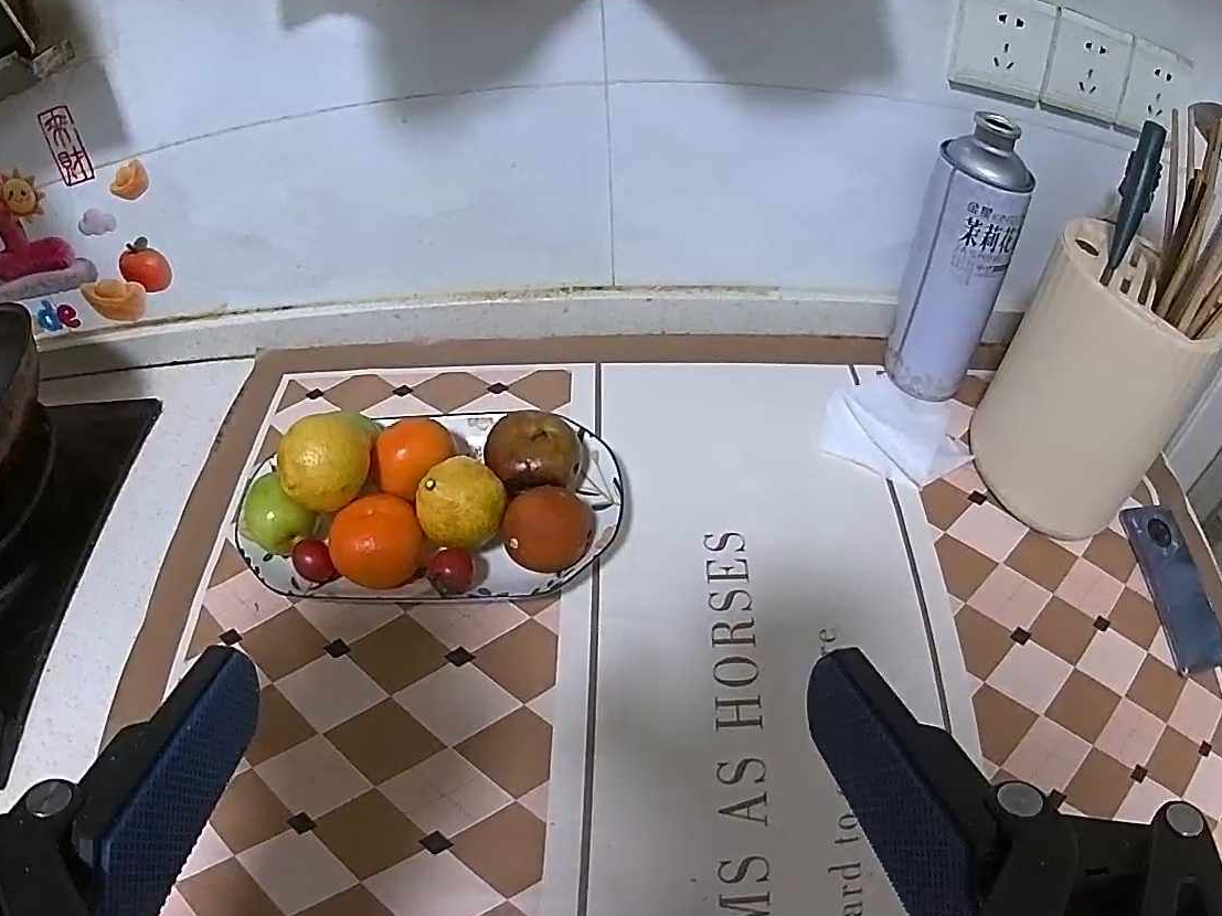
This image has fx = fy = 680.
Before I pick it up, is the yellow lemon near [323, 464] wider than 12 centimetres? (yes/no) No.
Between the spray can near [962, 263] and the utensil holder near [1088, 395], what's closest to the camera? The utensil holder.
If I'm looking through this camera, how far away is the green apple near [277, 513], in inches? 17.1 inches.
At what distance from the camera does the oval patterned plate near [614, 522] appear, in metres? 0.437 metres.
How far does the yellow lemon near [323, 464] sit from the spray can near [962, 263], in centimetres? 47.0 centimetres.
